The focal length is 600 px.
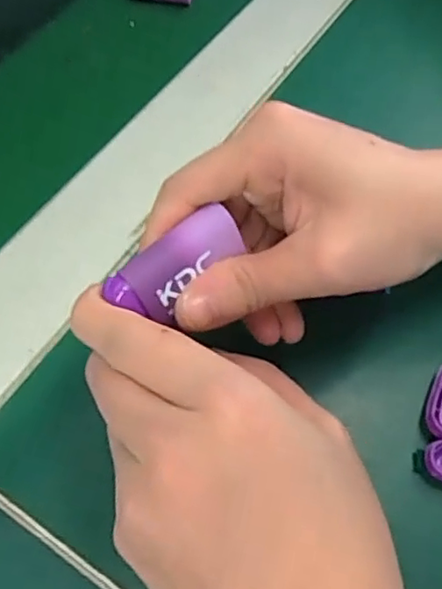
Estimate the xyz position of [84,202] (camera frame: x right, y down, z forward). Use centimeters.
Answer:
(-6.7, -4.6, 29.2)

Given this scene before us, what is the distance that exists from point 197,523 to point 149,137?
212mm

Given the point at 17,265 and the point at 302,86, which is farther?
the point at 302,86

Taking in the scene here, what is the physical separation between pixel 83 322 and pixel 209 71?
8.24 inches

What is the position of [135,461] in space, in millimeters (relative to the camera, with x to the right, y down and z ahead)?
(-23, 45, 170)

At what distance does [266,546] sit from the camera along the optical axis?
16.1cm

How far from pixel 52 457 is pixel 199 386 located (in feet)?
0.33

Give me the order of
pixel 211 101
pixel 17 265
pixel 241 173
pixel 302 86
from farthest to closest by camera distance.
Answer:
pixel 302 86
pixel 211 101
pixel 17 265
pixel 241 173

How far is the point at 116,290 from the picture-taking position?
19.3 cm

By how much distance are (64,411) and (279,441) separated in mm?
113

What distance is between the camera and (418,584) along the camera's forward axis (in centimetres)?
22.9

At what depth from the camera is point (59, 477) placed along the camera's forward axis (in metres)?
0.24

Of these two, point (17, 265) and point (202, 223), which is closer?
point (202, 223)

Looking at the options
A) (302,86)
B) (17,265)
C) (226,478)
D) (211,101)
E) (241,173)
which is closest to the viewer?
(226,478)

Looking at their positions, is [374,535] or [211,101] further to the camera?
[211,101]

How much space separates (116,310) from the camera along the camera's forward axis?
0.19m

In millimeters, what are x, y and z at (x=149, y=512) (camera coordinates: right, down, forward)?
(-19, 57, 165)

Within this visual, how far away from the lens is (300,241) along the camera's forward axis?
0.20 m

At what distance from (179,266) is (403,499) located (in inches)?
5.09

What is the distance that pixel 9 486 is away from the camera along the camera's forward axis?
233 millimetres

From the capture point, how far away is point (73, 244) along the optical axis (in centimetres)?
28.3

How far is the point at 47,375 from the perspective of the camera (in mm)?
253
